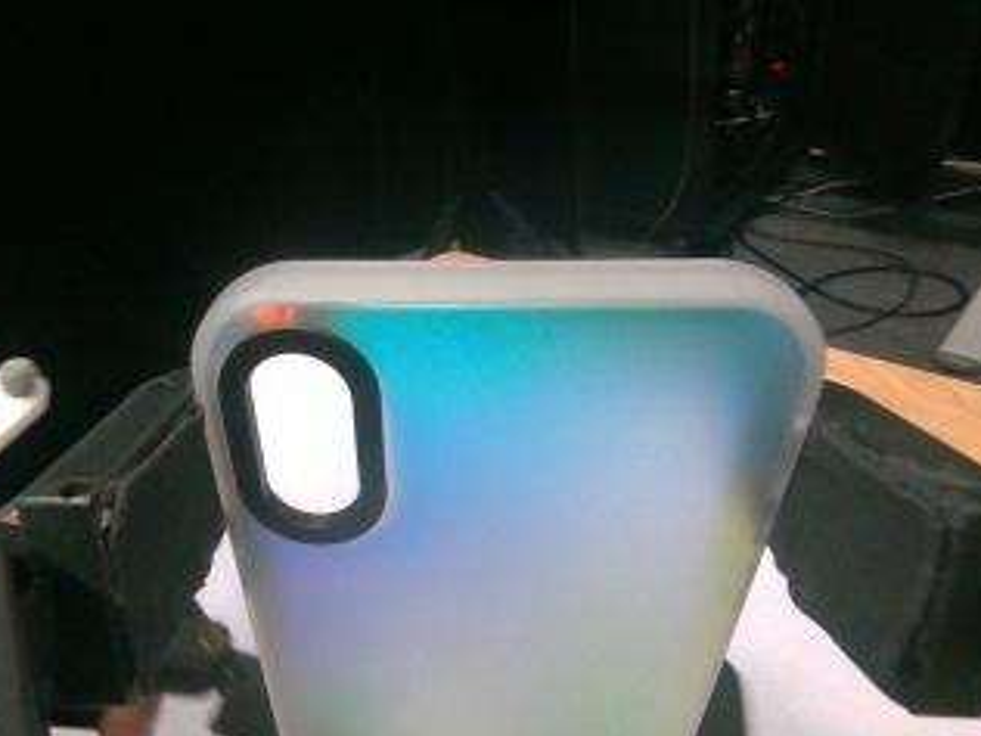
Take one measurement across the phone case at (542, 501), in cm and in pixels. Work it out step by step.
Actual size ≈ 7.0 cm
Opposite edges: (225, 501), (777, 501)
Size in the image = 777 - 225 = 552 px
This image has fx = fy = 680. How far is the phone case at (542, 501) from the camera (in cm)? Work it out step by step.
Depth = focal length · actual size / size in the image = 680 · 7.0 / 552 = 8.6 cm
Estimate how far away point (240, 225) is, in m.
1.280
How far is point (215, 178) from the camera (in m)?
1.204
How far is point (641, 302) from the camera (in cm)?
7.3
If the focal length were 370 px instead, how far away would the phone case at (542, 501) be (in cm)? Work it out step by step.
Depth = focal length · actual size / size in the image = 370 · 7.0 / 552 = 4.7 cm
